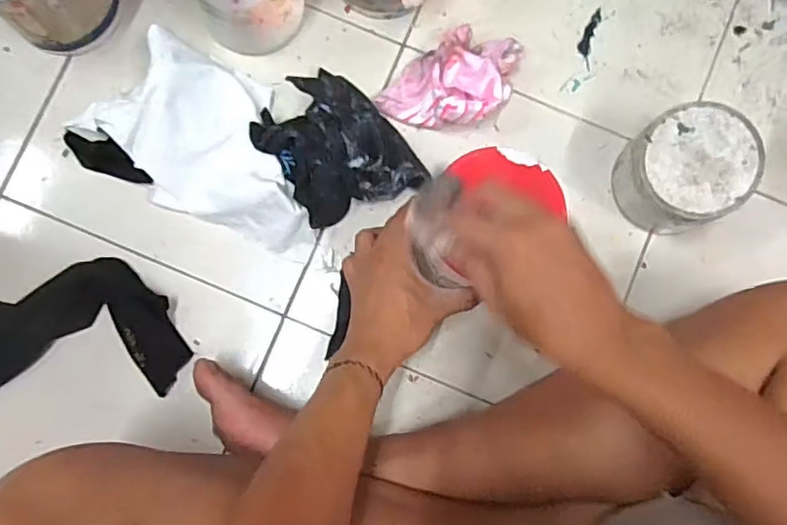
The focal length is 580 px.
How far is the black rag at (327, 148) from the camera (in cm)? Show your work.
Edge pixels: (288, 76), (378, 202)
Actual span ≈ 14.6 cm
Span in pixels = √((378 - 288)² + (202 - 76)²) = 155 px
Depth = focal length × actual span / span in pixels = 580 × 14.6 / 155 = 54.6 cm
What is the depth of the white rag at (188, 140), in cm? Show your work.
Edge pixels: (85, 112), (312, 240)
Actual span ≈ 24.2 cm
Span in pixels = √((312 - 85)² + (240 - 112)²) = 261 px
Depth = focal length × actual span / span in pixels = 580 × 24.2 / 261 = 53.8 cm
